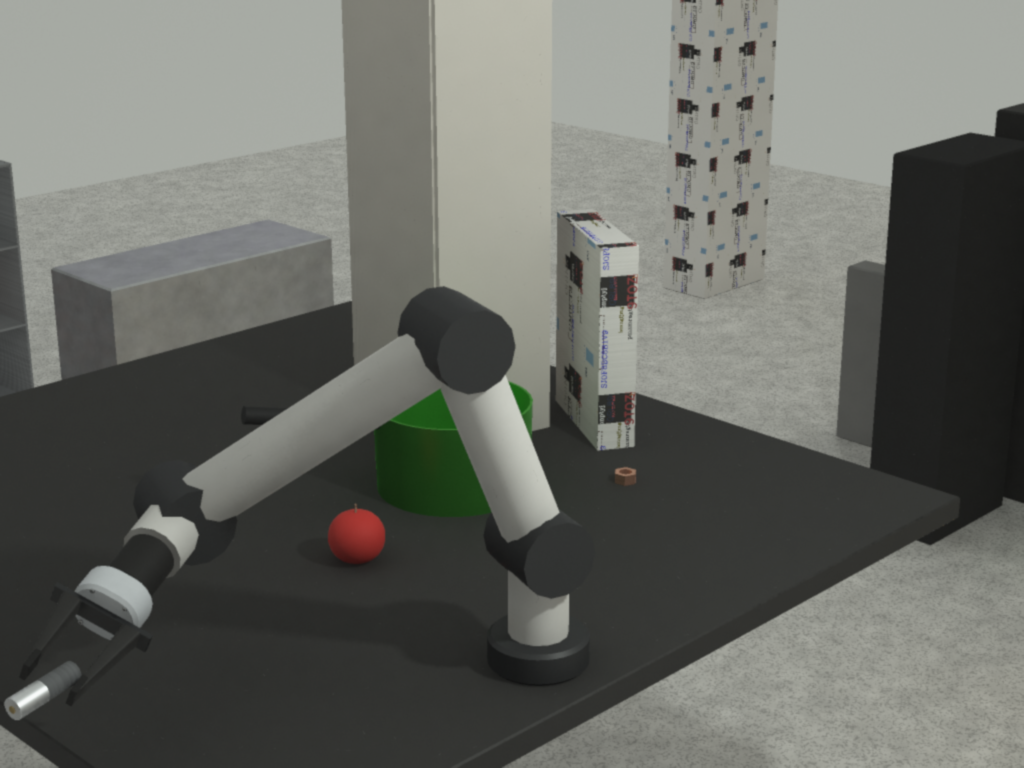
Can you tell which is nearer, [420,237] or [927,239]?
[420,237]

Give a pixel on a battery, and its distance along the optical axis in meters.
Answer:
(42, 690), 1.500 meters

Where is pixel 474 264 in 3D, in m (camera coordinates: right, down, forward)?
(-0.049, -0.155, 2.243)

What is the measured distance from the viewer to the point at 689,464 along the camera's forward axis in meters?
2.26

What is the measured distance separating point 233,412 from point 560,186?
183.05 inches

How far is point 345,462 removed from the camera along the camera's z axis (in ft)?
7.45

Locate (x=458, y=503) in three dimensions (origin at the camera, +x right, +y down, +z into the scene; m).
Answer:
(-0.065, 0.145, 2.100)

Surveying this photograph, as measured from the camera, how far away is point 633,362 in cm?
227.6

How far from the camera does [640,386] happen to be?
4.77 metres

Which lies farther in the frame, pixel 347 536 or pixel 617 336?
pixel 617 336

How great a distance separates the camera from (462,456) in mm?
2078

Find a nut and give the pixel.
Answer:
[625, 476]

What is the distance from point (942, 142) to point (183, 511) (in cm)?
247.0

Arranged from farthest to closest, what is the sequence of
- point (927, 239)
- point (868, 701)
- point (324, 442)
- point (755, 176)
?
point (755, 176) > point (927, 239) > point (868, 701) > point (324, 442)

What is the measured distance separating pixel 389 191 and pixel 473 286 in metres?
0.17

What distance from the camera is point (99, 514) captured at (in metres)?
2.12

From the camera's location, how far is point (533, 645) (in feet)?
5.67

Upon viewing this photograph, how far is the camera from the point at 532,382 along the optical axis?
7.710ft

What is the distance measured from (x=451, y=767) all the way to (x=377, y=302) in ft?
3.02
